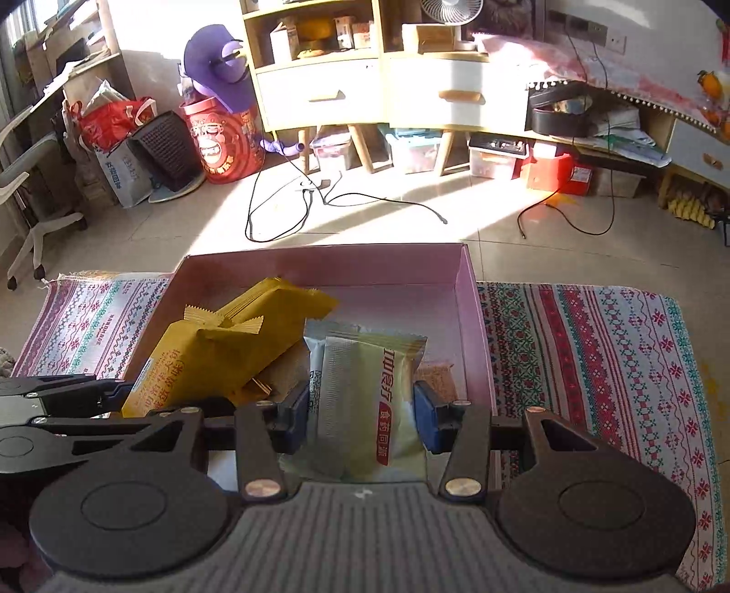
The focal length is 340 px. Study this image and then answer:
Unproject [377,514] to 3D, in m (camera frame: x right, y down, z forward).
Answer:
(0.003, 0.034, 0.050)

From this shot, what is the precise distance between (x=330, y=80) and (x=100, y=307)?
820 mm

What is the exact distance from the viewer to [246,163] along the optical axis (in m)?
1.112

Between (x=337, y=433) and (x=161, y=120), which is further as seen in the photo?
(x=161, y=120)

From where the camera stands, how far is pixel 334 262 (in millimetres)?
279

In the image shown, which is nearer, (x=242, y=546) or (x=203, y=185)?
(x=242, y=546)

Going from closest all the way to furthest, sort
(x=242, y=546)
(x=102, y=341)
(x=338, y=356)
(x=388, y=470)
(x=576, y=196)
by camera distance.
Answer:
(x=242, y=546) < (x=388, y=470) < (x=338, y=356) < (x=102, y=341) < (x=576, y=196)

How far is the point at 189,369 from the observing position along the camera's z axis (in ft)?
0.526

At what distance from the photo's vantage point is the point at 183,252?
3.015 feet

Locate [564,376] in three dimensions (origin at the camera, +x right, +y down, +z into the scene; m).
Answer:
(0.152, 0.050, 0.219)

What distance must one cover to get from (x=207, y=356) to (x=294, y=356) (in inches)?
3.54

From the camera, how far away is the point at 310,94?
32.53 inches

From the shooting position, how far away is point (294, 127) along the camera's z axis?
92.7cm

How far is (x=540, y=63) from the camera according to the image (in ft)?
2.046

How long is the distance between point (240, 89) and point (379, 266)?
3.301ft

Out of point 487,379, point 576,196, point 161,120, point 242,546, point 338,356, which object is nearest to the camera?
point 242,546

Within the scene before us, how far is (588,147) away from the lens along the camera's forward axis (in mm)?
751

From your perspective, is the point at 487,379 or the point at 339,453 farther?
the point at 487,379

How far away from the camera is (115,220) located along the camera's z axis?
1.153 m

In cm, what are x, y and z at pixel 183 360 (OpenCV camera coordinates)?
(-9.2, 2.6, 15.8)

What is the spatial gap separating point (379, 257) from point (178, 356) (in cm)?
17.2

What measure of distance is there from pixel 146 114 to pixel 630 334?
5.270 ft

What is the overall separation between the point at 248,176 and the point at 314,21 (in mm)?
614
